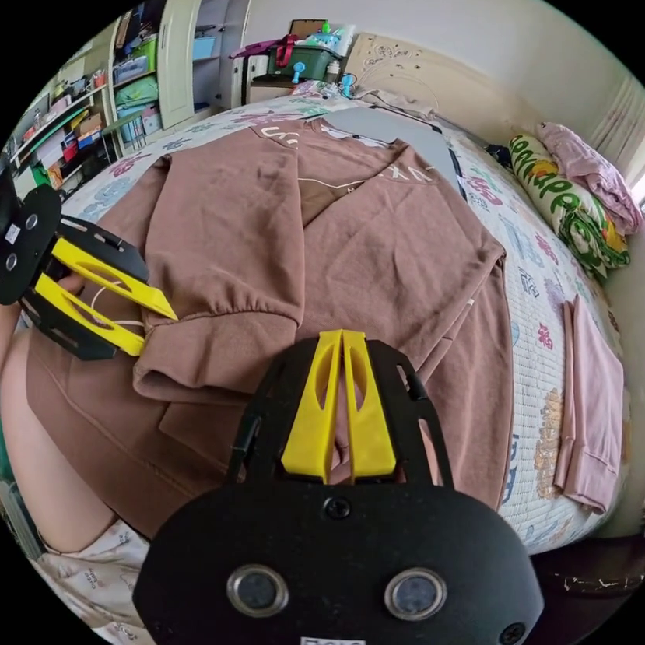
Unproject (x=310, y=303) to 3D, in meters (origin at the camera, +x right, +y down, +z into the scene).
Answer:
(-0.012, -0.020, 0.219)

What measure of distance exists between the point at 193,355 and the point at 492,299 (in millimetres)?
422

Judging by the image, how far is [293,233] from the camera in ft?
0.819

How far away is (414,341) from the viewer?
208 millimetres

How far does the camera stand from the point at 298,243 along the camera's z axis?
9.51 inches

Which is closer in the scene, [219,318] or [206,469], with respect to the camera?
[206,469]

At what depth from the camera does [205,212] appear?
0.269 metres

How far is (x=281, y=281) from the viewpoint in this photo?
21.9 centimetres

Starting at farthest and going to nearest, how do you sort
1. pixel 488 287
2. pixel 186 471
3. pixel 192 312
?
pixel 488 287 > pixel 192 312 > pixel 186 471

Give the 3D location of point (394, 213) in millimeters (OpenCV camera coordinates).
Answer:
(114, -179, 322)

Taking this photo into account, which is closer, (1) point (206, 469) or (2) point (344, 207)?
(1) point (206, 469)

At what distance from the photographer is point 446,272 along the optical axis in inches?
10.89

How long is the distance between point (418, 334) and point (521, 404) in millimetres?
232

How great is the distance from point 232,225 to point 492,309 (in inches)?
16.17

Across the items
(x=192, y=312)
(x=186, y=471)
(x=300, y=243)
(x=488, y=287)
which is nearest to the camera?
(x=186, y=471)

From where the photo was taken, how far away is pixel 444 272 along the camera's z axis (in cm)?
27.6

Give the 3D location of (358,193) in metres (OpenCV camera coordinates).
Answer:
(0.057, -0.217, 0.330)

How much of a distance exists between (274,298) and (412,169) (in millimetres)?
481

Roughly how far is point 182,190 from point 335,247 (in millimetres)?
277

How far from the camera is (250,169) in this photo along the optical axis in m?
0.336

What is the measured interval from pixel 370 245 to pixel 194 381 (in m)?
0.248

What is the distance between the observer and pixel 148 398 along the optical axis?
0.162 metres

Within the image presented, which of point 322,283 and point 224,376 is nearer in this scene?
point 224,376
